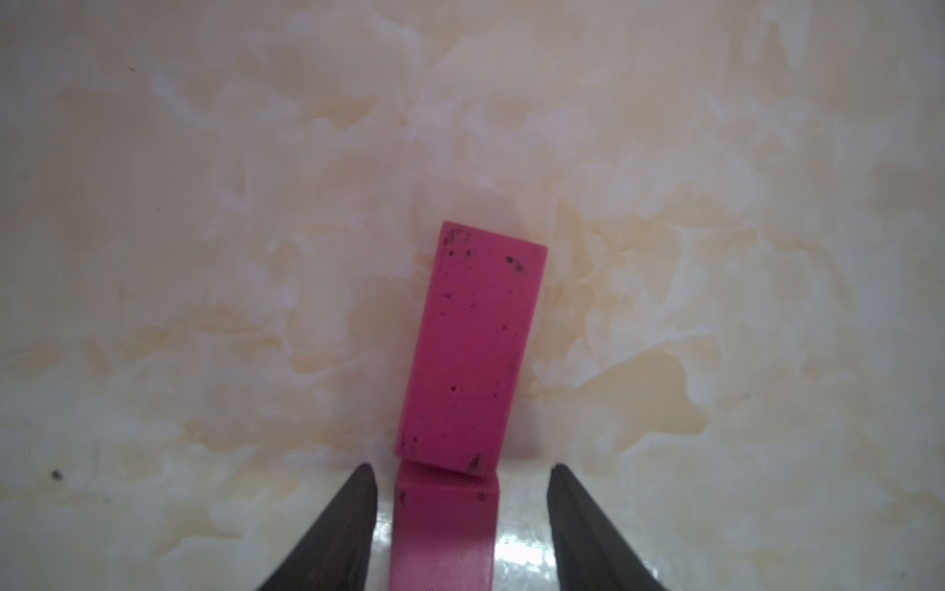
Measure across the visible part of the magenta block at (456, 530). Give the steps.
Physical span ~ 2.5 cm
Edge pixels: (392, 526), (495, 533)
Apparent span = sqrt((495 - 392)**2 + (533 - 526)**2) = 103 px
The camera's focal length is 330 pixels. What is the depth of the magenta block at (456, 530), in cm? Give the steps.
Depth = focal length * physical span / apparent span = 330 * 2.5 / 103 = 8.0 cm
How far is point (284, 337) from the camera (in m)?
0.099
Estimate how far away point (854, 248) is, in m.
0.102
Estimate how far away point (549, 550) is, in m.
0.105
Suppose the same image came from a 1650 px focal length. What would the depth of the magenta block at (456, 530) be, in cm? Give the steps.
Depth = focal length * physical span / apparent span = 1650 * 2.5 / 103 = 40.0 cm
